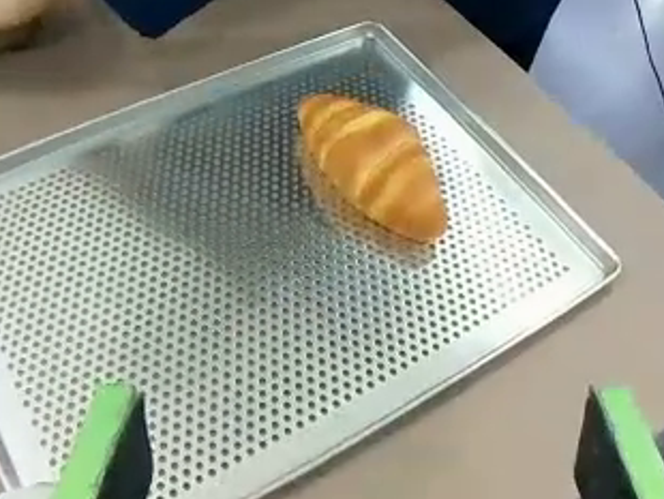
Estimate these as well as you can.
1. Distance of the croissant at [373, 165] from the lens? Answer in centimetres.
~50.3 cm.
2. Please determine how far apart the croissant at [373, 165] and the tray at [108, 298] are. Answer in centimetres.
~19.2 cm.
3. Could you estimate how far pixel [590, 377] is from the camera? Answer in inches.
~18.3 in.
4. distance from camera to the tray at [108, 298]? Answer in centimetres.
~48.2 cm.
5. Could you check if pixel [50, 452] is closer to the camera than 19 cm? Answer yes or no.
No.
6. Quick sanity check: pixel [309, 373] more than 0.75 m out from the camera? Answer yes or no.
No.
